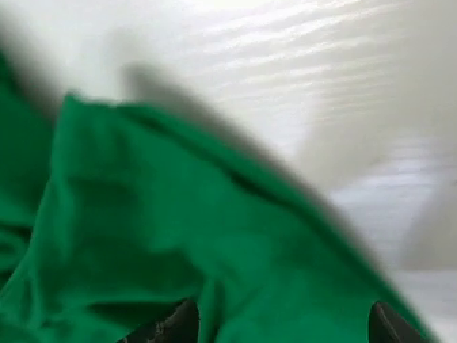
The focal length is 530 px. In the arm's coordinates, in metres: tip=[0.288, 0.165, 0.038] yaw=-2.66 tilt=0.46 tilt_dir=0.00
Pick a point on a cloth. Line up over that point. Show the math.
Cloth: at (21, 237)
Spot straight below the gripper: (312, 267)
Gap right in the picture: about -0.098 m
Gap up in the picture: about -0.003 m
Picture right, in the arm's axes = (cos(yaw), sin(yaw)) = (cos(-2.66), sin(-2.66)) = (-0.886, -0.463)
Picture up, in the arm's axes = (-sin(yaw), cos(yaw)) = (0.463, -0.886)
Move = gap right * picture right + gap up * picture up = -0.098 * (-0.886, -0.463) + (-0.003) * (0.463, -0.886) = (0.085, 0.048) m
New position = tip + move = (0.288, 0.165) + (0.085, 0.048) = (0.373, 0.213) m
Distance to move = sqrt(0.085^2 + 0.048^2) = 0.098 m
Lined up before the move (within 0.02 m)? 0.098 >= 0.02, so no
